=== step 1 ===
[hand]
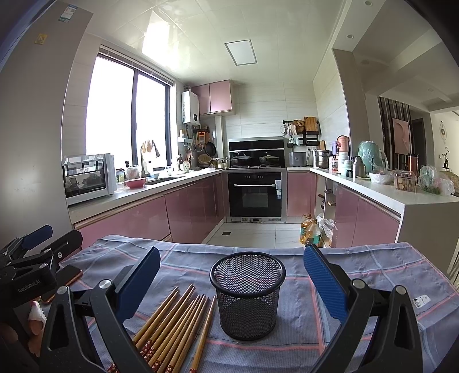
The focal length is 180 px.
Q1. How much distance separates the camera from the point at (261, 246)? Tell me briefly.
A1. Its depth is about 1.87 metres.

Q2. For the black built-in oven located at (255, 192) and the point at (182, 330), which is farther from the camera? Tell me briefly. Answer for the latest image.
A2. Probably the black built-in oven located at (255, 192).

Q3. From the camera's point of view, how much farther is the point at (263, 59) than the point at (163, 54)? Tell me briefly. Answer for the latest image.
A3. Something like 0.33 metres.

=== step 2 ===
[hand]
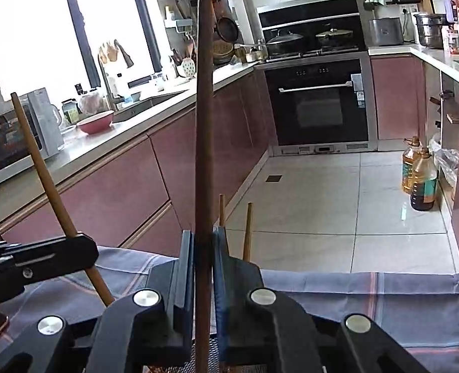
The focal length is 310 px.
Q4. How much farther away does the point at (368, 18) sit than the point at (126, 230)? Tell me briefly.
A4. Something like 1.07 metres.

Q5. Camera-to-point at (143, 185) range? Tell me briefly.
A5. Its depth is about 1.19 metres.

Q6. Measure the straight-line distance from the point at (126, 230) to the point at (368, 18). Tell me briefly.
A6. Just about 2.49 metres.

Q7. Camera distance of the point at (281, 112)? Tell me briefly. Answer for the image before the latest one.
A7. Looks like 2.61 metres.

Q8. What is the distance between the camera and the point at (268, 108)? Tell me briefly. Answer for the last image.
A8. Close to 2.42 metres.

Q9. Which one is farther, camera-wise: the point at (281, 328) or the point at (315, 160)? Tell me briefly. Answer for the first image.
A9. I'd go with the point at (315, 160).

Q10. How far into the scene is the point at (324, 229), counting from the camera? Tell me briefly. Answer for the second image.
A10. About 1.62 metres from the camera.

